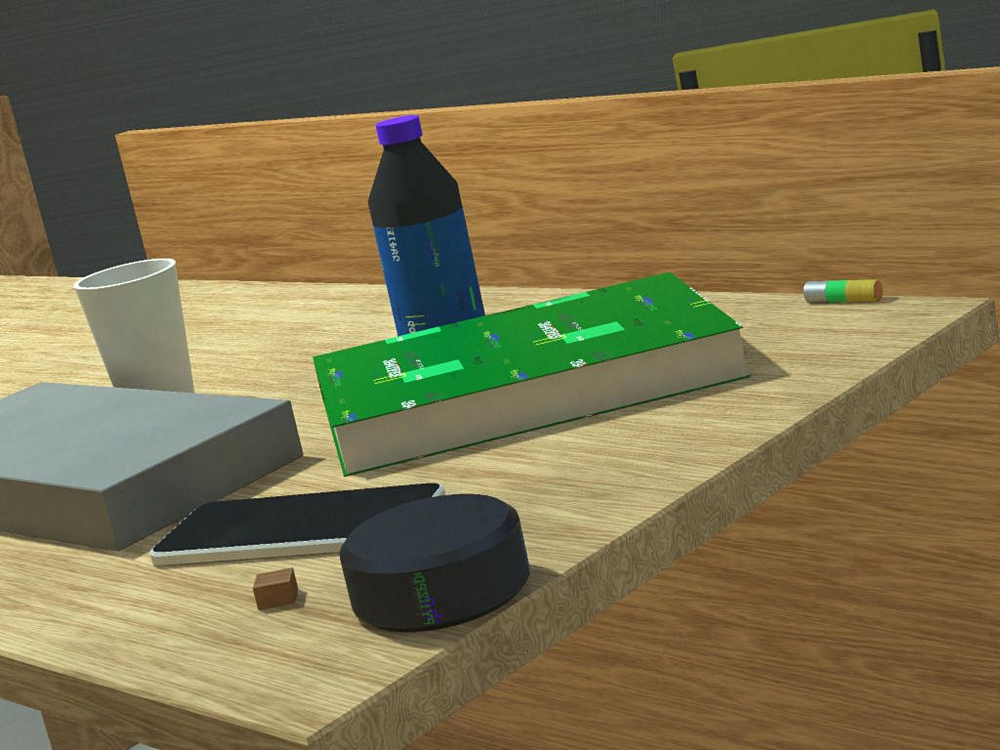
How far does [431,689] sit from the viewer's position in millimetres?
777

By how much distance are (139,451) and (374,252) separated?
80.3 centimetres

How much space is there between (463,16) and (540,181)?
181.6 cm

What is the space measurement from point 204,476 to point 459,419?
15.0 centimetres

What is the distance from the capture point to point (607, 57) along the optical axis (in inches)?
131.33

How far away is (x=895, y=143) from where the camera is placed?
1373mm

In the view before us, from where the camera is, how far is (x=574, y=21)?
10.924 feet

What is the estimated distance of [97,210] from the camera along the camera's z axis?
12.109 feet

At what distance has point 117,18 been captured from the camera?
354.4 centimetres

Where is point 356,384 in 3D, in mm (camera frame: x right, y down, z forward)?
(-88, 6, 1103)

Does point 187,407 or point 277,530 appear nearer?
point 277,530

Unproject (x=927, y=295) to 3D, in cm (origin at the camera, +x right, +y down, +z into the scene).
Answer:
(33.2, -6.2, 140.0)

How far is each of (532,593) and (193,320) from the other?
0.75 m

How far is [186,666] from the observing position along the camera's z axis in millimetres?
823

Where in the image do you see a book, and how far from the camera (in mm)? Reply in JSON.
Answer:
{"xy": [524, 370], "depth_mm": 1058}

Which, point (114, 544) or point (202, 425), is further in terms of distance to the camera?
point (202, 425)

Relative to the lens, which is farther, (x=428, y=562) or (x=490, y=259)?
(x=490, y=259)

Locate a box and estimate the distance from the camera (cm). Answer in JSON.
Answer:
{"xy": [130, 458], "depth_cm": 102.9}

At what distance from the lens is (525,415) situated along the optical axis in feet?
3.44
